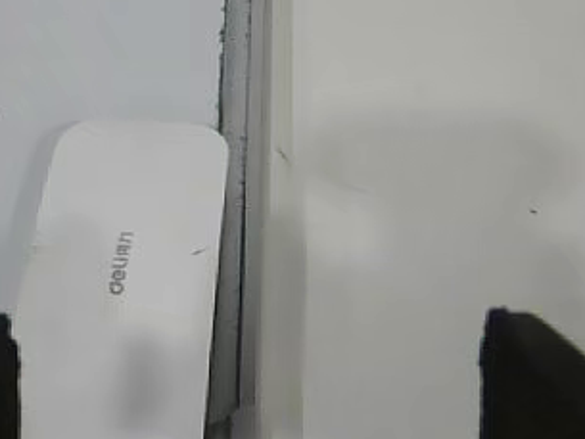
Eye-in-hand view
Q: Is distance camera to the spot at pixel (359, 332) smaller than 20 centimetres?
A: No.
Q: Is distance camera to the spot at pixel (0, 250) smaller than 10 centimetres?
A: No.
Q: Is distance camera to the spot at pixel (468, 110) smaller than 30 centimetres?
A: No.
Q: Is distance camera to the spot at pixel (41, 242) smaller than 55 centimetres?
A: Yes.
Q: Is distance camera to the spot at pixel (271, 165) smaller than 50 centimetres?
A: Yes.
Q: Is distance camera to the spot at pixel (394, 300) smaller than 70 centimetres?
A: Yes.
